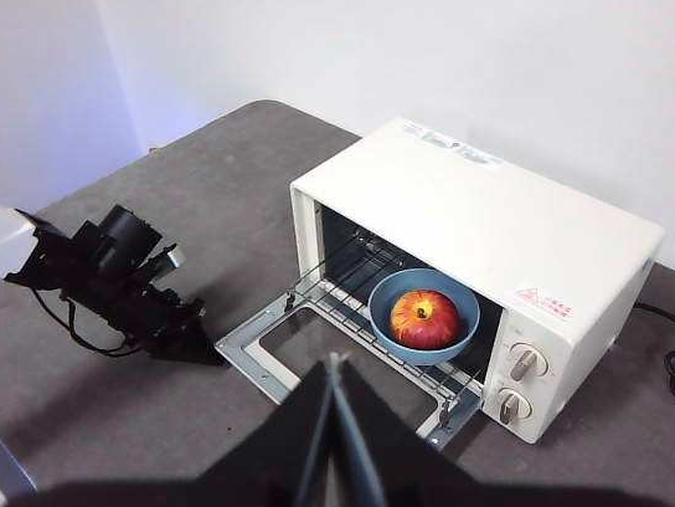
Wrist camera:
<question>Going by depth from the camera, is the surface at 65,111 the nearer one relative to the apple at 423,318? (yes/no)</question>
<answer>No</answer>
